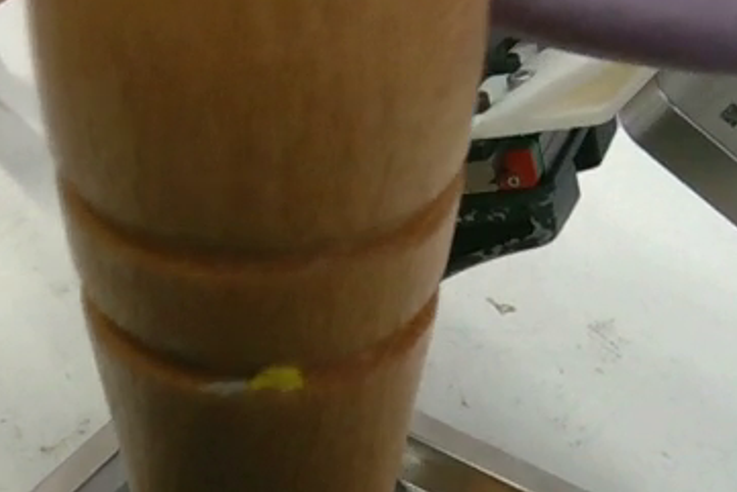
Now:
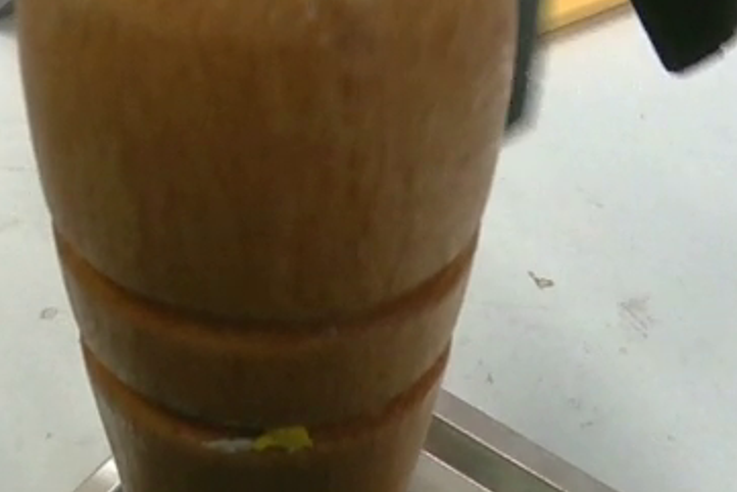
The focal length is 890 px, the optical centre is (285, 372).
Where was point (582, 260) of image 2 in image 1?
[540, 286]
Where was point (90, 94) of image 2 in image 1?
on the gripper
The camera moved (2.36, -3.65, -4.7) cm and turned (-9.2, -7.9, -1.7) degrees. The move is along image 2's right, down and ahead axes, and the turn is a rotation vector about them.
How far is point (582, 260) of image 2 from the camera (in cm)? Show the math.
In image 1: (540, 286)
Lens distortion: small
Without the rotation = (540, 286) rotated by (9.2, 7.9, 1.7) degrees = (694, 140)
Disparity in y = 140 - 260 = -120 px
Pixels from centre = 140 - 372 = -232 px
Depth = (focal length * move down - pixels from centre * move ahead) / disparity = (890 * (-3.65) - (-232) * (-4.7)) / (-120) = (-3248.5 - 1090.4) / (-120) = -4338.9 / (-120) = 36.2 cm
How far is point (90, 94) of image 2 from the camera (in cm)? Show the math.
In image 1: it moves with the camera, so can't triangulate
Depth by eye ~ 4.5 cm
